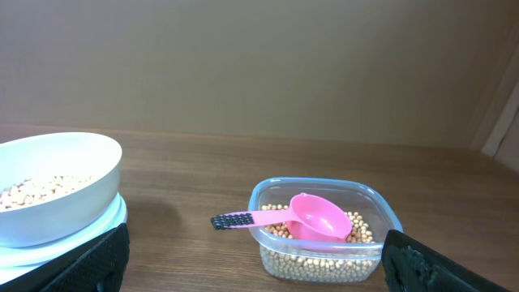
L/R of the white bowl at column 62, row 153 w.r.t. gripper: Left
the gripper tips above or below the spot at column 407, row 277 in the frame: Above
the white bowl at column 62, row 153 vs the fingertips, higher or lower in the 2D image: Higher
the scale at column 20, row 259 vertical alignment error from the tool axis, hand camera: 0.133 m down
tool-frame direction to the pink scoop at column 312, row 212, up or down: Down
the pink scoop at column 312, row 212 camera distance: 0.327 m
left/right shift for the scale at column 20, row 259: 0.229 m left
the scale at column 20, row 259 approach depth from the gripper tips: 0.110 m
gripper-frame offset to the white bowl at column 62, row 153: 0.269 m left, 0.087 m down, 0.247 m forward
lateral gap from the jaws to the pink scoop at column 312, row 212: 0.068 m right
